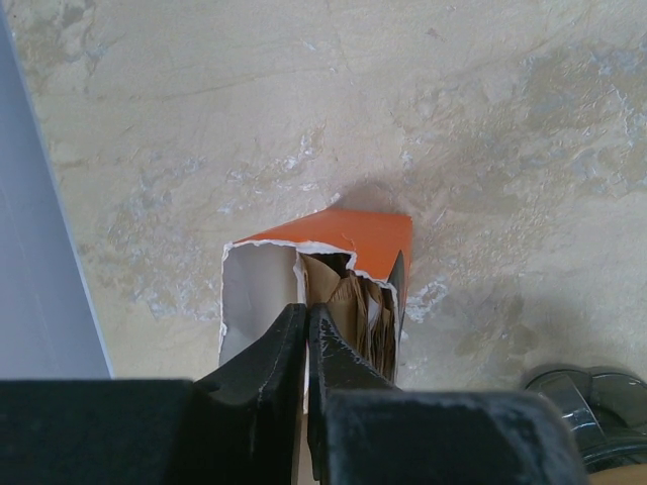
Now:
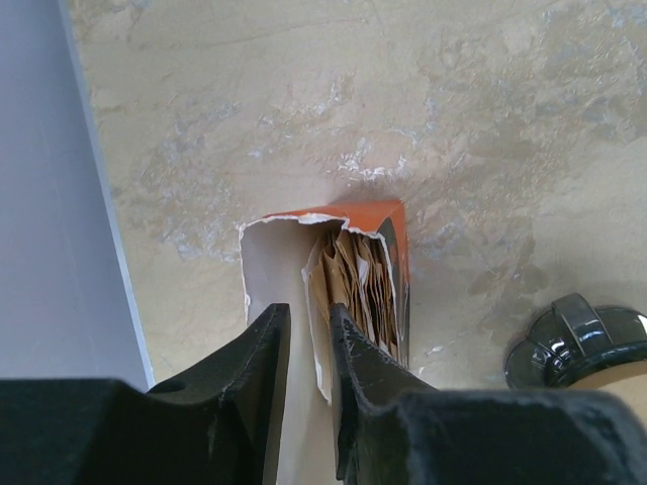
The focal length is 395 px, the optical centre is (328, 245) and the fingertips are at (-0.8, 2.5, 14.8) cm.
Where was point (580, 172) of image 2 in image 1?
[569, 228]
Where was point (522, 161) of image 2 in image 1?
[507, 217]
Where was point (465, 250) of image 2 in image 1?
[450, 309]
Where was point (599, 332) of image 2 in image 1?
[590, 424]
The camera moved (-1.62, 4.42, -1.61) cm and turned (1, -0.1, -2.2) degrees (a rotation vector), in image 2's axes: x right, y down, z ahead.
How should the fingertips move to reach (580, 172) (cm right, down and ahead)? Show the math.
In image 1: (569, 228)
Lens distortion: small
Corrected for the turn = (569, 228) rotated by (-1, 0.1, 2.2) degrees = (570, 244)
Parallax in y = 244 − 172 = 72 px
Pixels from centre = 244 − 245 = -1 px
Depth = (focal length × move down − pixels from centre × move ahead) ÷ parallax = (395 × 4.42 − (-1) × (-1.61)) ÷ 72 = (1745.9 − 1.61) ÷ 72 = 1744.29 ÷ 72 = 24.2 cm
Right of the camera ≈ 15.6 cm
Down from the camera ≈ -4.6 cm
Offset = (right, down, depth) − fingertips = (15.6, -4.6, 24.2) − (-0.8, 2.5, 14.8) = (16.4, -7.1, 9.4) cm
Is that point where the fingertips would close? no
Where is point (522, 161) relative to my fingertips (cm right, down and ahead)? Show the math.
In image 1: (507, 217)
Lens distortion: small
Corrected for the turn = (507, 217) rotated by (-1, 0.1, 2.2) degrees = (508, 231)
Parallax in y = 231 − 161 = 70 px
Pixels from centre = 231 − 245 = -14 px
Depth = (focal length × move down − pixels from centre × move ahead) ÷ parallax = (395 × 4.42 − (-14) × (-1.61)) ÷ 70 = (1745.9 − 22.54) ÷ 70 = 1723.36 ÷ 70 = 24.6 cm
Right of the camera ≈ 12.2 cm
Down from the camera ≈ -5.4 cm
Offset = (right, down, depth) − fingertips = (12.2, -5.4, 24.6) − (-0.8, 2.5, 14.8) = (13.0, -7.9, 9.8) cm
Is that point where the fingertips would close? no
